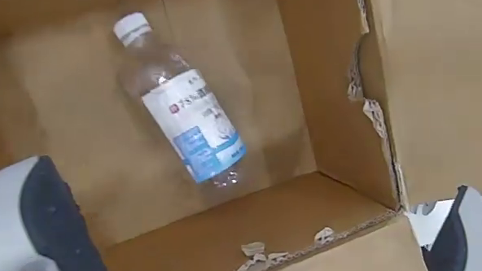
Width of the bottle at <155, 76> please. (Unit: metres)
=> Around 0.056m.
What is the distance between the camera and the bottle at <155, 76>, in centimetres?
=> Around 33.9cm.
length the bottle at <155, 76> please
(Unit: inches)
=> Around 7.4in.
